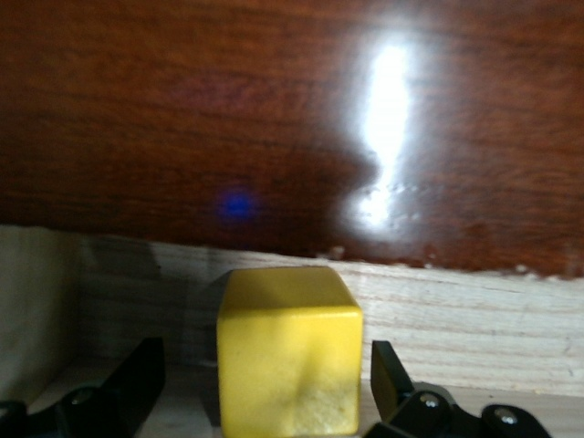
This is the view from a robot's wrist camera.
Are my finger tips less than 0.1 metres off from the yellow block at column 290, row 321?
yes
